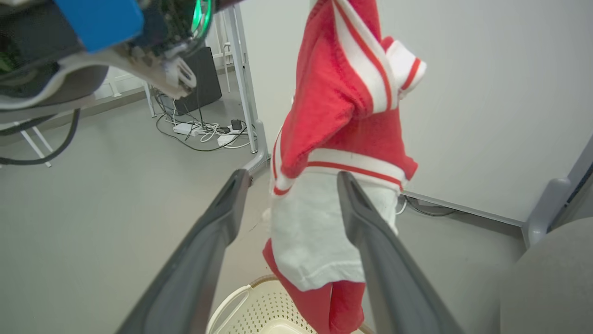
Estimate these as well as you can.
Please tell me the depth of the spot at pixel (328, 157) as seen from the camera. A rough figure will do. Use a full sentence.
=> The spot at pixel (328, 157) appears at a camera distance of 13 cm.
Next, the distance between the spot at pixel (328, 157) and the spot at pixel (263, 293). A rough figure will do. Reply in plain English.
=> Straight-line distance, the spot at pixel (328, 157) to the spot at pixel (263, 293): 44 cm.
Identify the one closer to the camera: the spot at pixel (223, 171) or the spot at pixel (55, 318). Use a full sentence.
=> In this photo, of the spot at pixel (223, 171) and the spot at pixel (55, 318), the one closer to the camera is the spot at pixel (55, 318).
How far back from the lens is the spot at pixel (263, 293)? A rough figure will do. Use a full sentence.
=> Looking through the camera, the spot at pixel (263, 293) is about 46 cm away.
is the spot at pixel (479, 302) closer than 93 cm to the camera
Yes or no?
=> yes
